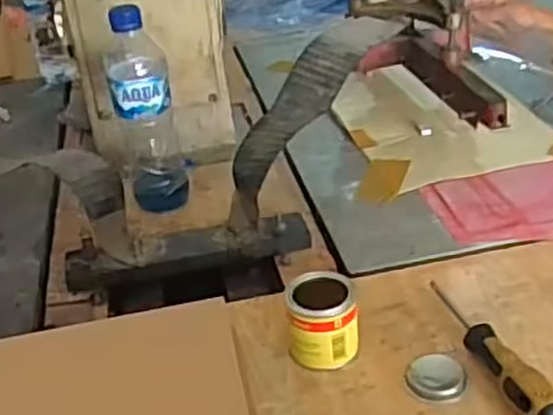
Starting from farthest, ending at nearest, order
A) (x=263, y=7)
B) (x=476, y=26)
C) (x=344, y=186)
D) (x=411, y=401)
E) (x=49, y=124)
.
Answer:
(x=263, y=7) → (x=476, y=26) → (x=49, y=124) → (x=344, y=186) → (x=411, y=401)

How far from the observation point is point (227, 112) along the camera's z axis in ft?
3.102

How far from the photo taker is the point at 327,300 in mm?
588

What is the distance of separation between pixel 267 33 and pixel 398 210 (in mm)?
703

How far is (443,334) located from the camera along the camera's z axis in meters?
0.616

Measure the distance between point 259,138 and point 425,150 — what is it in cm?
23.1

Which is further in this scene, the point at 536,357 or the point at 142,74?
the point at 142,74

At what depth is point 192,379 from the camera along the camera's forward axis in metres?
0.533

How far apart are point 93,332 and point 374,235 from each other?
1.008 feet

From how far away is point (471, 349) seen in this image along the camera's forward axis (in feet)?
1.910

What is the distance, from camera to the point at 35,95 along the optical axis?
1.206m

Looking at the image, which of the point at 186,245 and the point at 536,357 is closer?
the point at 536,357

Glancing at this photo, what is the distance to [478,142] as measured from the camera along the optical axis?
0.908 metres

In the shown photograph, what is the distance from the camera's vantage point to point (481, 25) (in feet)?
3.980

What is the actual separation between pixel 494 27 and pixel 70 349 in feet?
2.964

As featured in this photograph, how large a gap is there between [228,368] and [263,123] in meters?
0.326

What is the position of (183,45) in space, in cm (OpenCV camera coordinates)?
(-11.1, -19.3, 89.9)

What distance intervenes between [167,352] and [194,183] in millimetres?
363

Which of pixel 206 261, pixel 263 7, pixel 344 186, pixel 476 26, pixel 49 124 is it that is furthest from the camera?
pixel 263 7

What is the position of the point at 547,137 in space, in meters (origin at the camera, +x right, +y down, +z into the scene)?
(0.324, -0.084, 0.899)

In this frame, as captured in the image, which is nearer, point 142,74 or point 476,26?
point 142,74

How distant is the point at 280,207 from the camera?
805 millimetres

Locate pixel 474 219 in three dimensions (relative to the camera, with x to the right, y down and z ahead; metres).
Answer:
(0.200, 0.012, 0.760)
